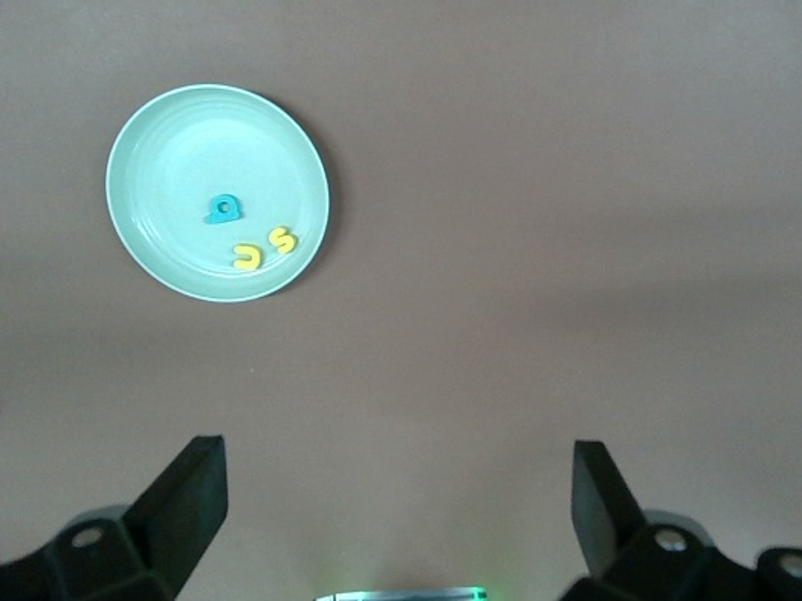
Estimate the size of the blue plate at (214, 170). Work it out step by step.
Real span: about 19.9 cm
Opposite edges: (136, 112), (298, 274)
Apparent span = sqrt((298 - 136)^2 + (274 - 112)^2) = 229 px
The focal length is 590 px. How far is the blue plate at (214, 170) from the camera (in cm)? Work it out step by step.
Distance from the camera = focal length * real span / apparent span = 590 * 19.9 / 229 = 51.3 cm
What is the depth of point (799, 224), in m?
0.581
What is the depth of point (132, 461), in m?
0.622
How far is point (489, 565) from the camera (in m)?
0.670
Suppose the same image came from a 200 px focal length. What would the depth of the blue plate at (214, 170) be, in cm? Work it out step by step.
Distance from the camera = focal length * real span / apparent span = 200 * 19.9 / 229 = 17.4 cm
